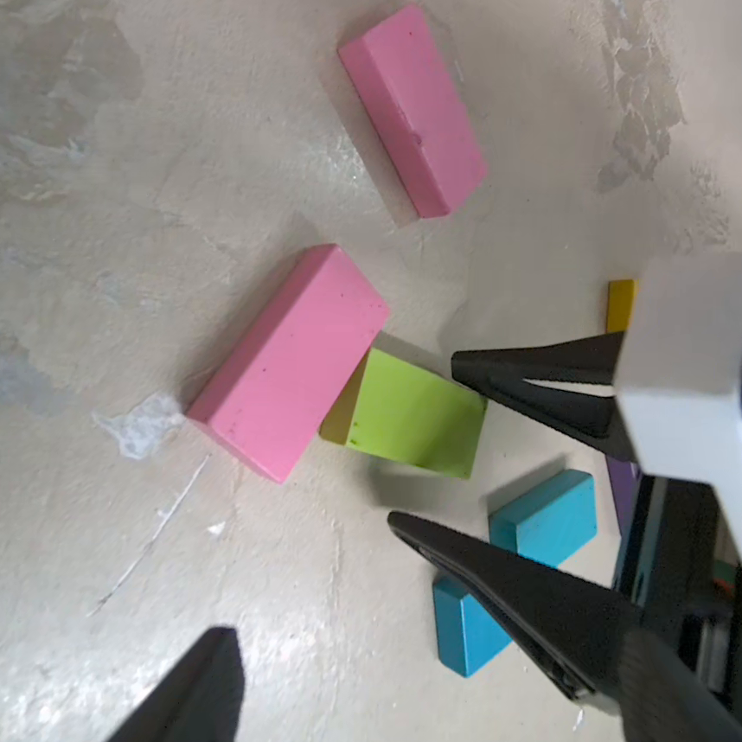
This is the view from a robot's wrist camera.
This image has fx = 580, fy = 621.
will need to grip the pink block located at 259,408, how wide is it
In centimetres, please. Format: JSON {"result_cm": 2.9}
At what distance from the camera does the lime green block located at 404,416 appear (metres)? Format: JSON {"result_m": 0.184}
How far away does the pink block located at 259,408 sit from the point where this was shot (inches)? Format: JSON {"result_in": 5.9}
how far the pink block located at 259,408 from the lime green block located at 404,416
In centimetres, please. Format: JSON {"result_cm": 5.0}
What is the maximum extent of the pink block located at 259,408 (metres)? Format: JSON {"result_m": 0.058}
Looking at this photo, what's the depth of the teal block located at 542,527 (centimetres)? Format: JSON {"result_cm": 23.8}
